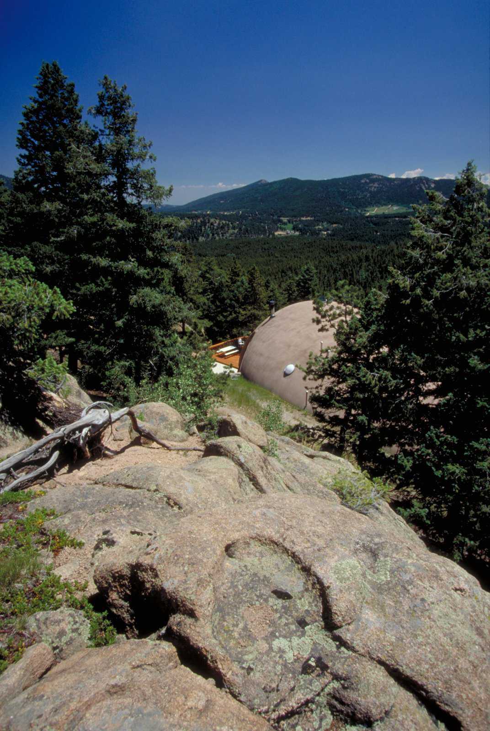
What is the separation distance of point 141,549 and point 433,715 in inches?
113

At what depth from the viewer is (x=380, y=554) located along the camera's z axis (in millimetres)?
3805

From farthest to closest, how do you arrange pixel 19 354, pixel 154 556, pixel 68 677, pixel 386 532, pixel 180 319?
pixel 180 319, pixel 19 354, pixel 386 532, pixel 154 556, pixel 68 677

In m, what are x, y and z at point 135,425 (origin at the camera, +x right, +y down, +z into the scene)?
(-2.79, 1.53, 9.16)

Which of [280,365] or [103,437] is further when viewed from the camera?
[280,365]

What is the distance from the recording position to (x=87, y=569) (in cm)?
435

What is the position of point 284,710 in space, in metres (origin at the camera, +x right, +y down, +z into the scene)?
(0.29, 2.53, 2.63)

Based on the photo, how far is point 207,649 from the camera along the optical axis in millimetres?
2865

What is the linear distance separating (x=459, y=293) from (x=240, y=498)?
383 inches

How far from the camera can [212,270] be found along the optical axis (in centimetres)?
5238

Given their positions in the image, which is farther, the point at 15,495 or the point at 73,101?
the point at 73,101

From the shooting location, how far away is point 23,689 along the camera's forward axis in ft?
9.29

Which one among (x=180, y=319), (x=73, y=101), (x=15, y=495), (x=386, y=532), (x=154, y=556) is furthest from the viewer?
(x=73, y=101)

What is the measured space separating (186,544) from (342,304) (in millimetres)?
14853

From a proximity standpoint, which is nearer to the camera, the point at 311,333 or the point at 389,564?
the point at 389,564

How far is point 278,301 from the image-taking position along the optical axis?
187ft

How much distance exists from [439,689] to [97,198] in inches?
628

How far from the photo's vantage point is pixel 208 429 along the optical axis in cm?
1089

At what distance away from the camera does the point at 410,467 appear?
11594 millimetres

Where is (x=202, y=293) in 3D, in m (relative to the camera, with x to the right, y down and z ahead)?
(-6.03, -10.21, 51.09)

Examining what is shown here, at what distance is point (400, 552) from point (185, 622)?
90.9 inches

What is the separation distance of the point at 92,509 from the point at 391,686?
14.2 ft

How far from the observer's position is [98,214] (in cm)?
1408
